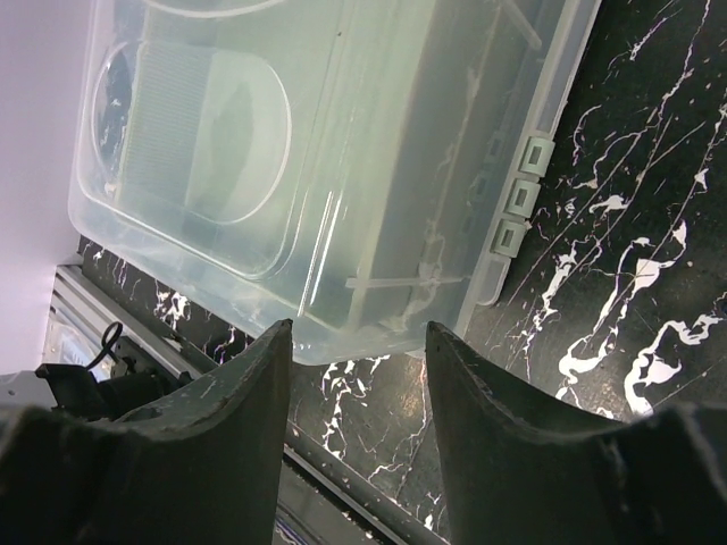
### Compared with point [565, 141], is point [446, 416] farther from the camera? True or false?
False

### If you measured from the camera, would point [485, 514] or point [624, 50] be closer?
Point [485, 514]

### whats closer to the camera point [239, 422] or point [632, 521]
Point [632, 521]

